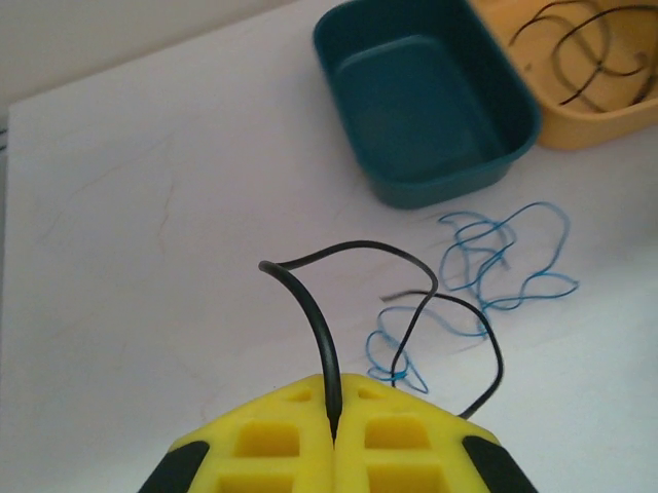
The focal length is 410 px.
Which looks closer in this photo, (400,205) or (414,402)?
(414,402)

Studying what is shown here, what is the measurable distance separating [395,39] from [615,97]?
0.24 metres

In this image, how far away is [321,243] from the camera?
39.5 centimetres

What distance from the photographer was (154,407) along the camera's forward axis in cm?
35.7

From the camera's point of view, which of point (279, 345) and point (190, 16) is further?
point (190, 16)

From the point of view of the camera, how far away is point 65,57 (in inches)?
20.41

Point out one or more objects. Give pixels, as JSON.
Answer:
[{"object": "blue cable", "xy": [504, 262]}, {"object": "black cable", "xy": [316, 312]}]

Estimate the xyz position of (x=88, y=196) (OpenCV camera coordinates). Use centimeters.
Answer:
(-27.7, -5.7, 46.1)

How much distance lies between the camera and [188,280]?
15.78 inches

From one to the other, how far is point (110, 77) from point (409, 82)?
393mm

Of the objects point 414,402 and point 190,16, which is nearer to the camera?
point 414,402

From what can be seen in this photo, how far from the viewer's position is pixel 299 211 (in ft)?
1.36

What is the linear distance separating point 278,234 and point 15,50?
41.5cm

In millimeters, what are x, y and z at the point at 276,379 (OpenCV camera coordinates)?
(-47, 116, 352)

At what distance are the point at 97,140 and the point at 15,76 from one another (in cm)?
15.2

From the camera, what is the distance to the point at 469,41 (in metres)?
0.41

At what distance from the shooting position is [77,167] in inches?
18.94

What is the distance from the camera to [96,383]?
1.224ft
